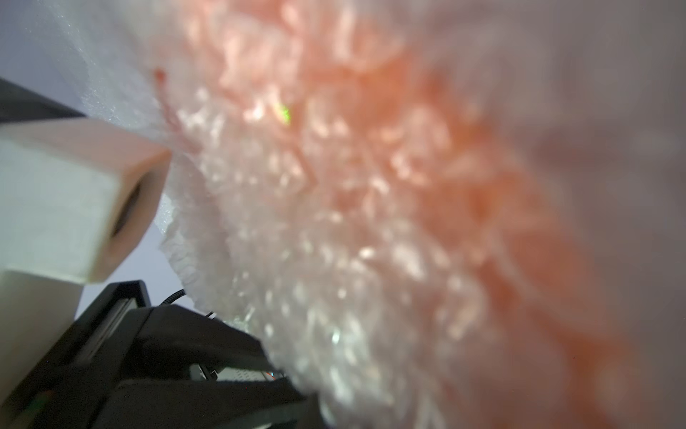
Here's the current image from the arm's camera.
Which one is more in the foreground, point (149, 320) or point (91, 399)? point (91, 399)
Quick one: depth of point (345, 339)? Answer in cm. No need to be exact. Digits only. 7
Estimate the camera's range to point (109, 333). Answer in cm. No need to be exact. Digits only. 9
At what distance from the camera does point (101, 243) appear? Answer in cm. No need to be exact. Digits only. 6
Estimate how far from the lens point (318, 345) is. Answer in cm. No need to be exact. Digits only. 7
